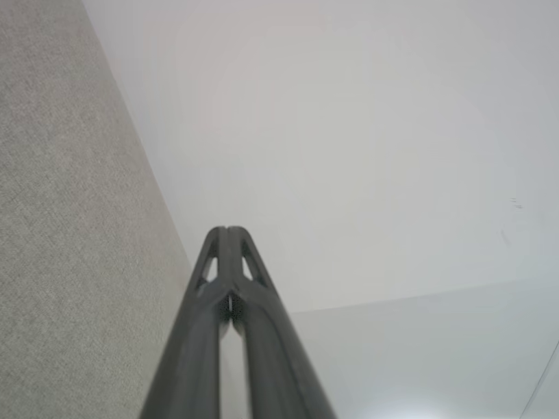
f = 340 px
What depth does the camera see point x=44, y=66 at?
about 0.226 metres

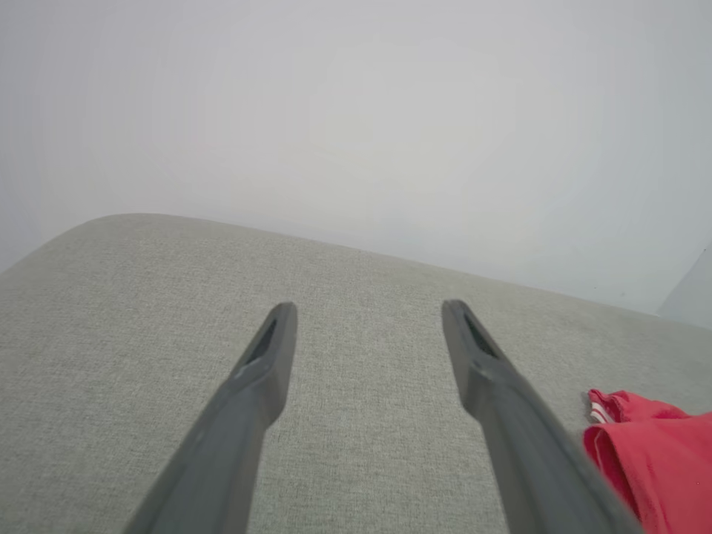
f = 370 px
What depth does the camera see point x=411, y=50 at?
about 0.500 metres

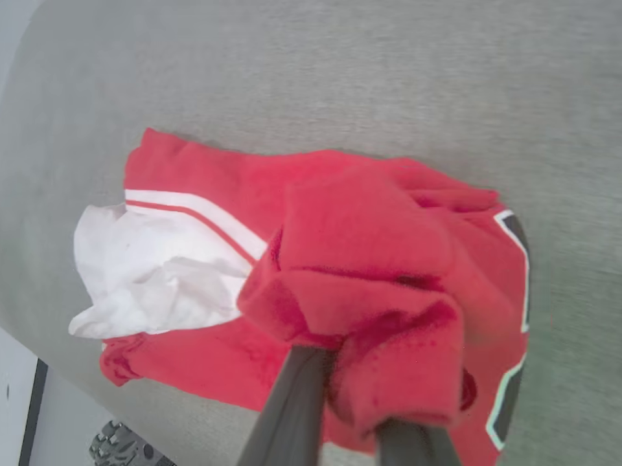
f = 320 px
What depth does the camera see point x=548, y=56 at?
about 0.144 metres

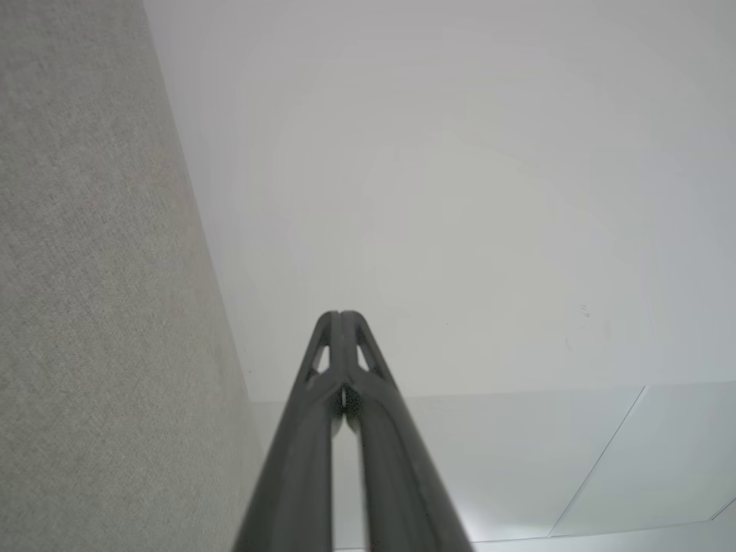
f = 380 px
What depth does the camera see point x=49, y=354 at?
about 0.175 metres

